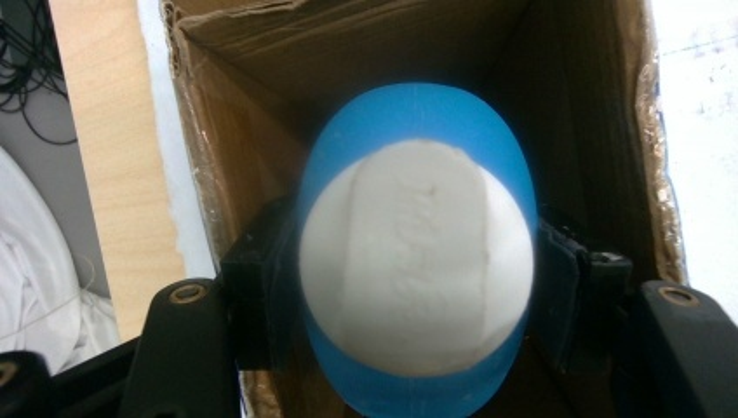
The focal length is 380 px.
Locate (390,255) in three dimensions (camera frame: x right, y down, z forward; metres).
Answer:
(0.004, 0.008, 0.070)

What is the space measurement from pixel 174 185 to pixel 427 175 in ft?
0.858

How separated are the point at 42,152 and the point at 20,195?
135 mm

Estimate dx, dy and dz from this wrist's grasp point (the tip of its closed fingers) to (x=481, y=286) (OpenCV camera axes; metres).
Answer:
(0.011, 0.007, -0.044)

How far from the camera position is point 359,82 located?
14.4 cm

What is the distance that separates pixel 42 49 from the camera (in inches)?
38.80

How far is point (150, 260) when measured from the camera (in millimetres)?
294

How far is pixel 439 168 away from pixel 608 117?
0.047m

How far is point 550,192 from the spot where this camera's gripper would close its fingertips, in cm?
6.0

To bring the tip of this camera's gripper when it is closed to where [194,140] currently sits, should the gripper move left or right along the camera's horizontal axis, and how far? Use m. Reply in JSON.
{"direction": "left", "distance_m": 0.051}

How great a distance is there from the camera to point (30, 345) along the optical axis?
1.013 meters

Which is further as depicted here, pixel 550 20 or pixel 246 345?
pixel 550 20

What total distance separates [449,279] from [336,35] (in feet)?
0.243

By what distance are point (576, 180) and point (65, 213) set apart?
1.331m

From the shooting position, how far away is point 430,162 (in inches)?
2.77

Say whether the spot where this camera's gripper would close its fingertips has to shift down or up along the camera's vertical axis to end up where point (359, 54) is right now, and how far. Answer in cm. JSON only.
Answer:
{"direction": "up", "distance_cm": 5.7}

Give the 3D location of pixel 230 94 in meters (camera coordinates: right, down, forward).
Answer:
(-0.038, -0.031, 0.103)

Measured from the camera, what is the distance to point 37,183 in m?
1.072

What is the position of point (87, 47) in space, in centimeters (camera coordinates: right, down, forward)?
(-22.3, -12.8, 29.6)

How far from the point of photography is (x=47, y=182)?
1067 millimetres

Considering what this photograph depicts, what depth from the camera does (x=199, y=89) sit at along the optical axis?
0.089 meters

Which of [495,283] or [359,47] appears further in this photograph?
[359,47]

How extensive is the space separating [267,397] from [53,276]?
50.14 inches

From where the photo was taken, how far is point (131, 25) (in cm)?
28.7

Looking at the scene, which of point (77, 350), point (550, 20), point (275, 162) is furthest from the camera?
point (77, 350)

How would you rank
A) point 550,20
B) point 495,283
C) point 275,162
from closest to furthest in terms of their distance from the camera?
point 495,283 → point 550,20 → point 275,162

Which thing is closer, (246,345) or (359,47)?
(246,345)
